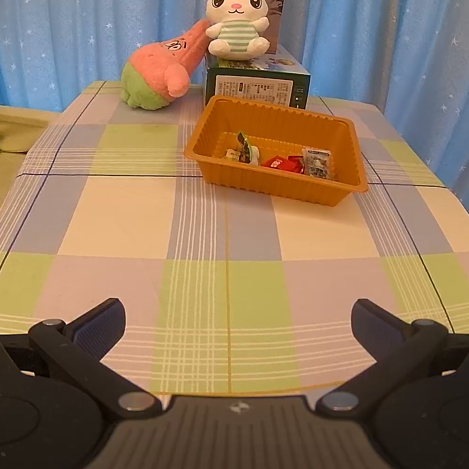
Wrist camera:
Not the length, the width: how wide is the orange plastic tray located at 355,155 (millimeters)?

About 273 millimeters

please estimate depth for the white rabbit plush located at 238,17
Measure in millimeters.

About 592 millimeters

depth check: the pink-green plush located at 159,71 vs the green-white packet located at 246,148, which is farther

The pink-green plush

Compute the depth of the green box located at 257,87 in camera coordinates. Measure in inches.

About 25.5 inches

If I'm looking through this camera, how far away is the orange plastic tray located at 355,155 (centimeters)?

About 54.2 centimeters

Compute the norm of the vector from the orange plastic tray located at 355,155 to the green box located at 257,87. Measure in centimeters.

About 24.1 centimeters

